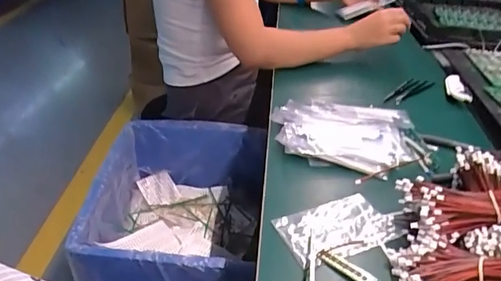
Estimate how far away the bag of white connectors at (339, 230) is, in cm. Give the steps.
Opposite edges: (289, 248), (400, 212)
Physical size ~ 14.4 cm
Size in the image = sqrt((400 - 289)**2 + (248 - 212)**2) = 117 px
Focal length ~ 430 px
Depth = focal length * physical size / size in the image = 430 * 14.4 / 117 = 52.9 cm
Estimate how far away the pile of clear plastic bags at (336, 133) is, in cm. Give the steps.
Opposite edges: (274, 138), (415, 151)
Physical size ~ 22.6 cm
Size in the image = sqrt((415 - 274)**2 + (151 - 138)**2) = 142 px
Depth = focal length * physical size / size in the image = 430 * 22.6 / 142 = 68.4 cm
